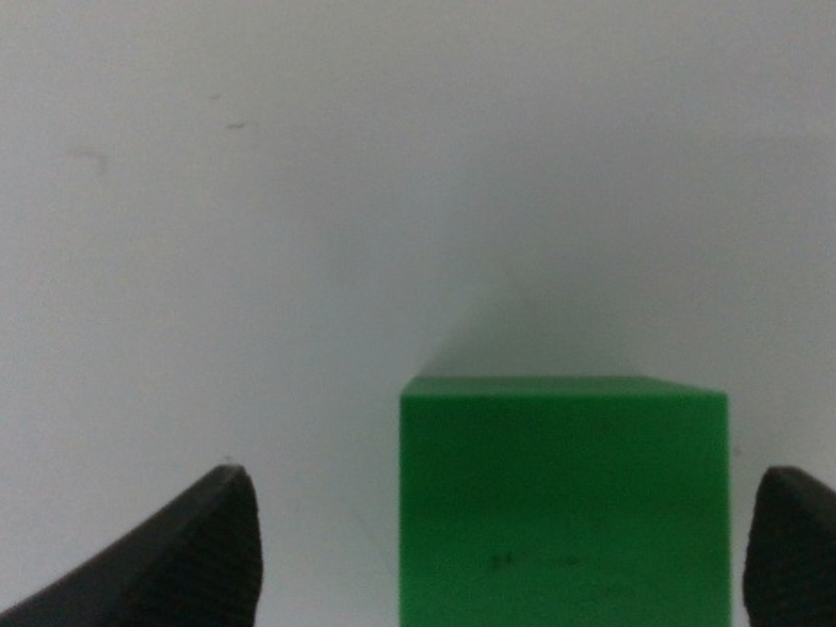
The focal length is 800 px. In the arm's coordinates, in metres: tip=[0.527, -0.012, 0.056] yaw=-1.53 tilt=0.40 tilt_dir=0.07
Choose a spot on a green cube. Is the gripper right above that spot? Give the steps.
Green cube: at (565, 507)
Spot straight below the gripper: (504, 530)
Error right in the picture ≈ 0.009 m
Error up in the picture ≈ 0.004 m
Picture right, in the arm's axes = (cos(yaw), sin(yaw)) = (cos(-1.53), sin(-1.53)) = (0.041, -0.999)
Picture up, in the arm's axes = (-sin(yaw), cos(yaw)) = (0.999, 0.041)
Move = error right × picture right + error up × picture up = 0.009 × (0.041, -0.999) + 0.004 × (0.999, 0.041) = (0.004, -0.009) m
Goal = tip + move = (0.527, -0.012) + (0.004, -0.009) = (0.531, -0.021) m
Length of the move = √(0.004² + (-0.009)²) = 0.010 m
Lined up (within 0.02 m)? 0.010 < 0.02, so yes
